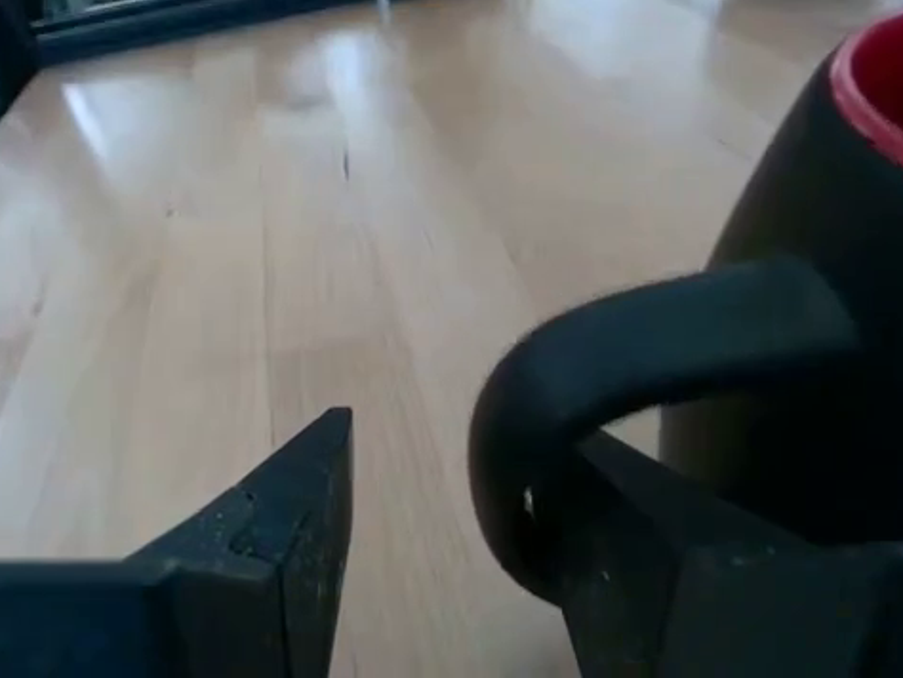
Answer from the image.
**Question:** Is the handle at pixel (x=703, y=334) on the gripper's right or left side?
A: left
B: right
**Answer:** B

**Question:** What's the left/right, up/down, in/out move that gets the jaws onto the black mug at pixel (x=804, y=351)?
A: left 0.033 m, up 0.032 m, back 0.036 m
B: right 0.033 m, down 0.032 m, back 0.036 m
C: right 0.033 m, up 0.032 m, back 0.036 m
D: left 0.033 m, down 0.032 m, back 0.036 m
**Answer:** C

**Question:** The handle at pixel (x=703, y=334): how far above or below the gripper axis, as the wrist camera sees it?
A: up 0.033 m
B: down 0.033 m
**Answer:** A

